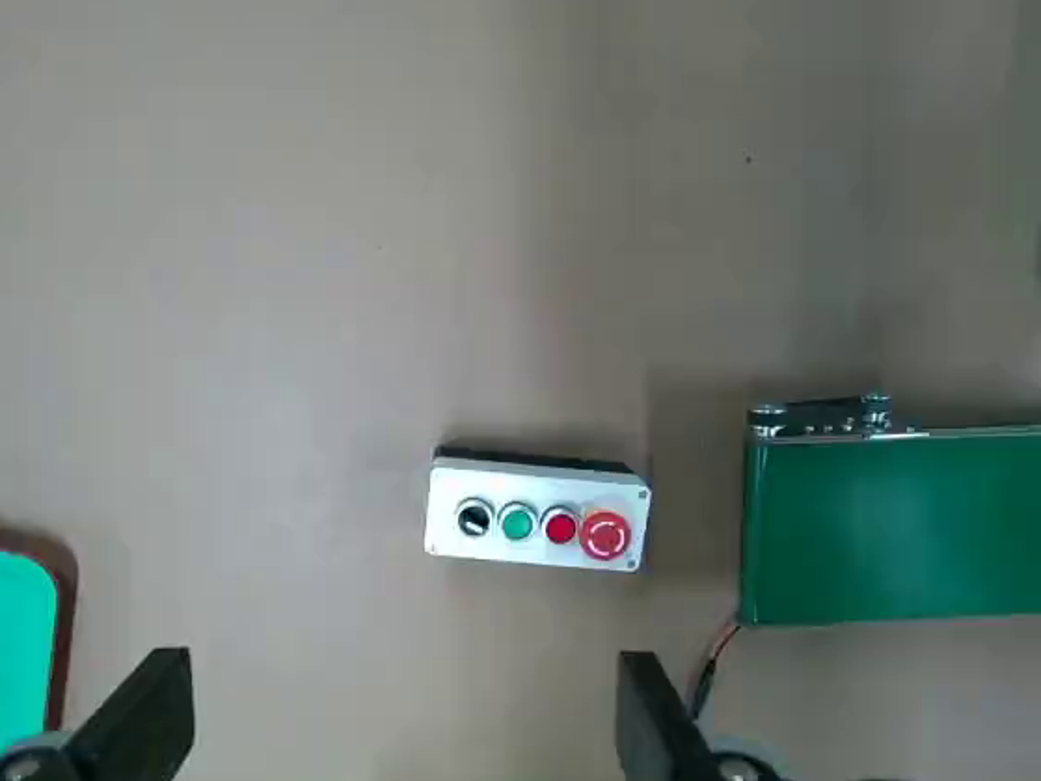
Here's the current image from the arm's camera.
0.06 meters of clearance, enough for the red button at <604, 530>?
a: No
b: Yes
b
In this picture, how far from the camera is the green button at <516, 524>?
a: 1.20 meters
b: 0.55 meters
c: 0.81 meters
b
